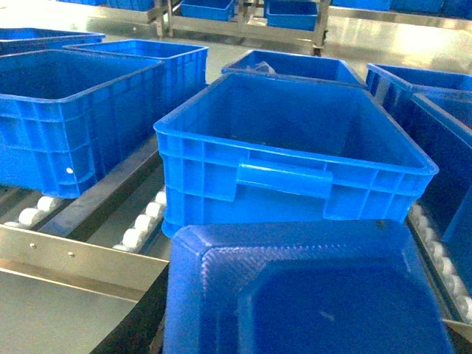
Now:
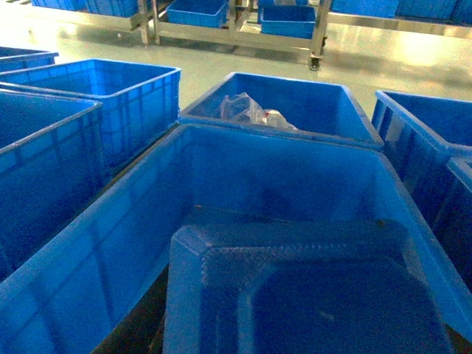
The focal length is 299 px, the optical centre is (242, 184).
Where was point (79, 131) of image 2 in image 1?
[152, 78]
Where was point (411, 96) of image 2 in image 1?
[397, 68]
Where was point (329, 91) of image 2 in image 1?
[329, 64]
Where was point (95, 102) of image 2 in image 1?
[159, 61]
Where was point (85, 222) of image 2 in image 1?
[193, 100]
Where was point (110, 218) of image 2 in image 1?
[201, 106]
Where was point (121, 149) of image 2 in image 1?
[170, 102]
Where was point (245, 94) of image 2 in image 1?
[264, 63]
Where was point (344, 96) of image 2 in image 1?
[342, 66]
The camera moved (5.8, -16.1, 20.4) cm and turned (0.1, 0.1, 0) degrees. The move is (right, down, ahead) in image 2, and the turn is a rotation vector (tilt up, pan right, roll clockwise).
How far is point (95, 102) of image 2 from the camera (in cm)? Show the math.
Same point in image 1: (159, 61)
Lens distortion: small
Without the rotation = (159, 61) rotated by (-0.1, -0.1, 0) degrees = (158, 62)
Shift in x = 158 − 95 = 63 px
Pixels from centre = 158 − 242 = -84 px
Depth = (focal length × move right − pixels from centre × move ahead) / shift = (299 × 5.8 − (-84) × 20.4) / 63 = (1734.2 − (-1713.6)) / 63 = 3447.8 / 63 = 54.7 cm
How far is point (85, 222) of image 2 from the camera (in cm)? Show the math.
Same point in image 1: (193, 100)
Lens distortion: small
Without the rotation = (193, 100) rotated by (-0.1, -0.1, 0) degrees = (192, 101)
Shift in y = 101 − 222 = -121 px
Pixels from centre = 101 − 184 = -83 px
Depth = (focal length × move down − pixels from centre × move ahead) / shift = (299 × (-16.1) − (-83) × 20.4) / (-121) = (-4813.9 − (-1693.2)) / (-121) = -3120.7 / (-121) = 25.8 cm
